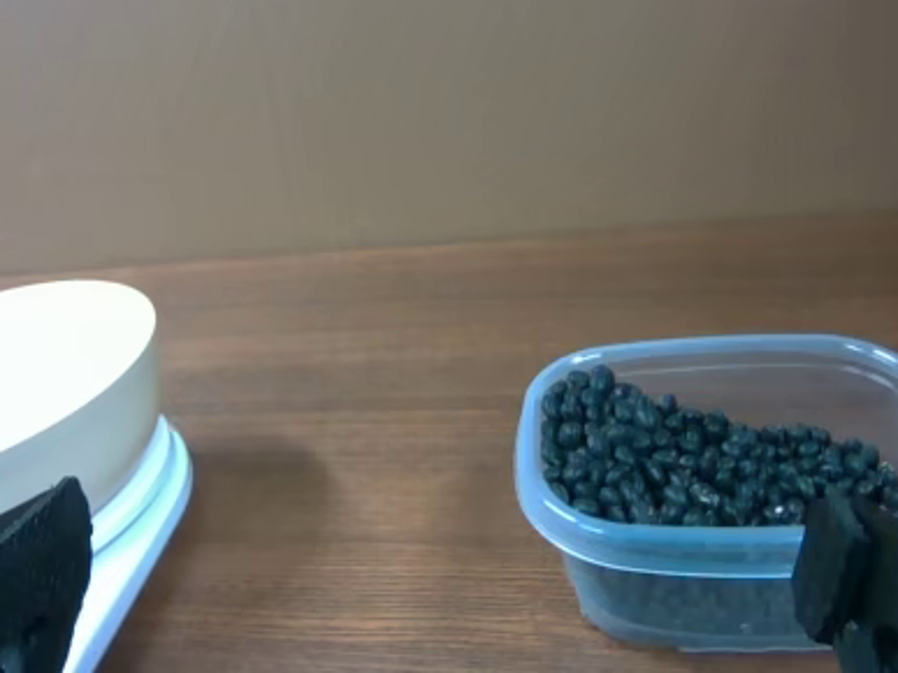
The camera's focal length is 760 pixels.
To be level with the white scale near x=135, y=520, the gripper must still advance 7.4 in.
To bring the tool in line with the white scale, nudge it left.
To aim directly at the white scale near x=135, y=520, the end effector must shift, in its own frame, down.
